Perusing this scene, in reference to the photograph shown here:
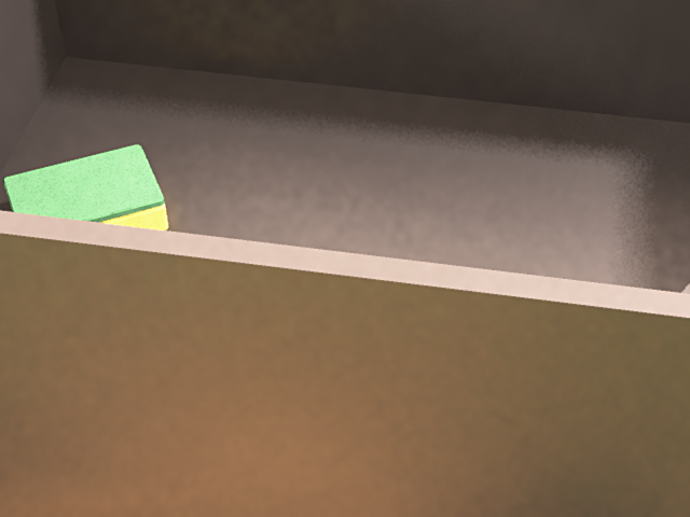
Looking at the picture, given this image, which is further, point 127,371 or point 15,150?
point 15,150

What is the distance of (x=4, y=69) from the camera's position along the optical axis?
2.565ft

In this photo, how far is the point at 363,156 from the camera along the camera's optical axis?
807mm

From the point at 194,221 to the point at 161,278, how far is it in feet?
1.04

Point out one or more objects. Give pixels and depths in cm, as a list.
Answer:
- sponge [93, 191]: 74.2 cm

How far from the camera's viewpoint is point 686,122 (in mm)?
831

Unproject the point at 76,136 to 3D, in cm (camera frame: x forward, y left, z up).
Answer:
(82.2, 18.8, 8.5)

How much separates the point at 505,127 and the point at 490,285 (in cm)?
41.8

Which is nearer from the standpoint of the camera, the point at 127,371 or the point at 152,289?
the point at 152,289

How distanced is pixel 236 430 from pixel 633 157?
1.338 feet

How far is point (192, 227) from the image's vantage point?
75.8 cm

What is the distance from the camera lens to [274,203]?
77.4cm

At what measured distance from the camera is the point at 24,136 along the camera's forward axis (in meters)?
0.82

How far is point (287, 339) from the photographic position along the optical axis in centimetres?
46.3

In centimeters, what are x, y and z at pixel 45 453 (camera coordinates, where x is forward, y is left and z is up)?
(55.4, 14.1, -9.2)

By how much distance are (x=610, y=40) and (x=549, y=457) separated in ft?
1.29

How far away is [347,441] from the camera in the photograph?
50.6cm

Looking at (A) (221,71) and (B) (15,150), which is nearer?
(B) (15,150)
